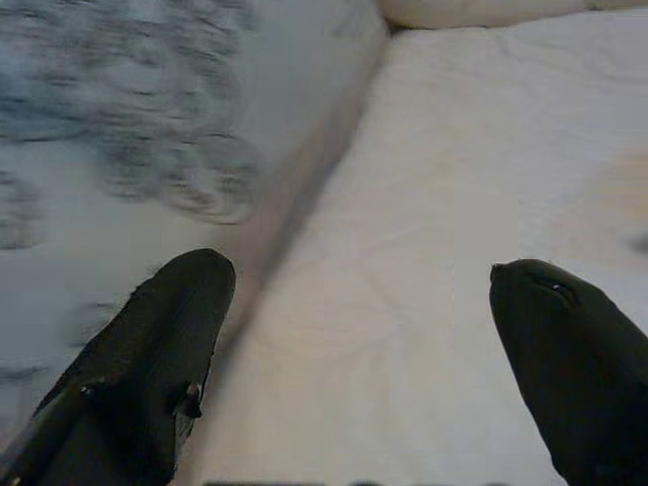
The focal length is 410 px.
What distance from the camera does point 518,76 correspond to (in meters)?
0.678

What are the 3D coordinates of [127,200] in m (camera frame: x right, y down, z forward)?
(-0.103, -0.022, 0.213)

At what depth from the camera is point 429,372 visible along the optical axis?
12.01 inches

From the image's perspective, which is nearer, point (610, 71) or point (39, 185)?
point (39, 185)

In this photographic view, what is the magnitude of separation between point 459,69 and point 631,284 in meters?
0.514

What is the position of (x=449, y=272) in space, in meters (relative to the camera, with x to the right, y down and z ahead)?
(0.109, 0.027, 0.375)

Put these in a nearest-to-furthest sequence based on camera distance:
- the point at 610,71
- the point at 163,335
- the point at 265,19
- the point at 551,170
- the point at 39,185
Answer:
1. the point at 163,335
2. the point at 39,185
3. the point at 265,19
4. the point at 551,170
5. the point at 610,71

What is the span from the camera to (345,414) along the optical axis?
29.0 centimetres

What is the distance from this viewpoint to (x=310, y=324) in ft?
1.140

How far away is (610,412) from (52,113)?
23.2cm

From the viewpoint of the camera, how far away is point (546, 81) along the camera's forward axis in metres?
0.653

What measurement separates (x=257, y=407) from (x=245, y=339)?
0.171 feet

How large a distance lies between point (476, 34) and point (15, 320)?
924 mm

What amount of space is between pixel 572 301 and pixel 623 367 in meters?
0.016

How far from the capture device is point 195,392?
7.9 cm

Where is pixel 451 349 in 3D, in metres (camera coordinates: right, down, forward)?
(0.094, 0.082, 0.316)

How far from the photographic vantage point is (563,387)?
0.241 ft

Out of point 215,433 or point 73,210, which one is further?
point 215,433

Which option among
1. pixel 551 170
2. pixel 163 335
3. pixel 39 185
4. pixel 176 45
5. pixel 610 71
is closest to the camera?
pixel 163 335

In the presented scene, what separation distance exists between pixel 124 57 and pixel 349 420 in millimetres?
266

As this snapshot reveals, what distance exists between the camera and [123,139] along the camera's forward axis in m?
0.218

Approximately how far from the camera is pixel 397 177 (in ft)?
1.644

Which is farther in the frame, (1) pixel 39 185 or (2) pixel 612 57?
(2) pixel 612 57
